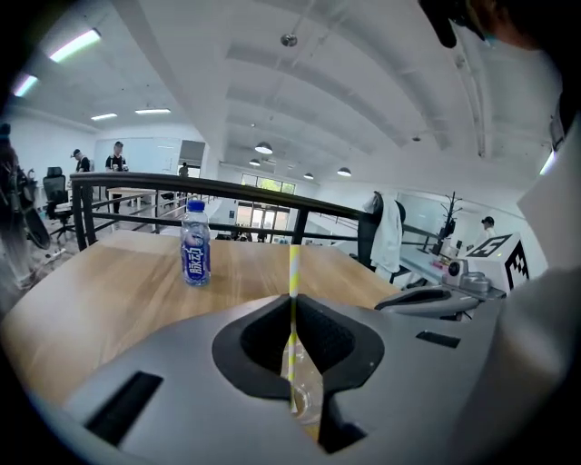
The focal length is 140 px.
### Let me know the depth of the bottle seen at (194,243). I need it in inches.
Roughly 10.5 inches from the viewpoint.

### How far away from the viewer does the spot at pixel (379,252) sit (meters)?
0.724 meters from the camera.

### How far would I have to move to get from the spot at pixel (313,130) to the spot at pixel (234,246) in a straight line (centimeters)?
Straight line: 505.5 centimeters.

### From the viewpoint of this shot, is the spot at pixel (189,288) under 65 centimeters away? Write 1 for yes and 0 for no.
1

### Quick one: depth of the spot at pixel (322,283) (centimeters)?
I'd estimate 45.5 centimeters.

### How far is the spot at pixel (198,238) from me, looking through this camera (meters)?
Maybe 0.270 meters.

